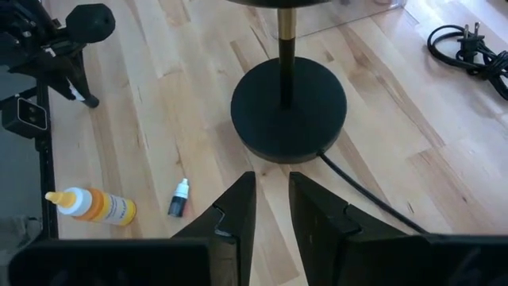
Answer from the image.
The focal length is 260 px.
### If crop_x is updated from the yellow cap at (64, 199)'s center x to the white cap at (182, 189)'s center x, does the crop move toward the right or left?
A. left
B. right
B

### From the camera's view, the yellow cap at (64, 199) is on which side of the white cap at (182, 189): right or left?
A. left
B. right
A

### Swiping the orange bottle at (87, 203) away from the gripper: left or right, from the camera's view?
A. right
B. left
B

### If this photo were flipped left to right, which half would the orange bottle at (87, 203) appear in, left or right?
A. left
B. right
B

